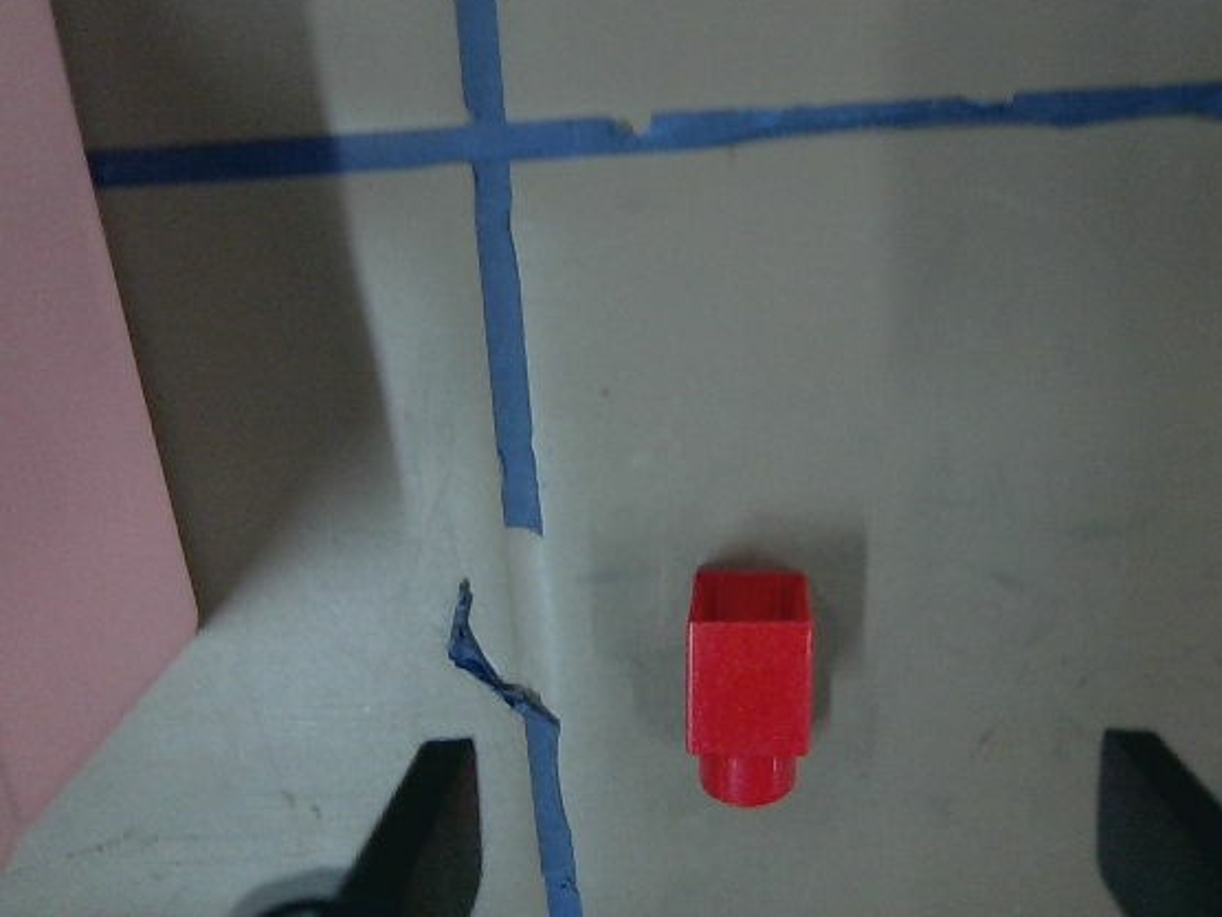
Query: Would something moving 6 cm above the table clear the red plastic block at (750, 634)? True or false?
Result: True
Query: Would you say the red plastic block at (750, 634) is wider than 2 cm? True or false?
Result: True
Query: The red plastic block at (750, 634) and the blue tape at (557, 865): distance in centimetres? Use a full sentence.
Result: Between the red plastic block at (750, 634) and the blue tape at (557, 865), the distance is 11.0 cm.
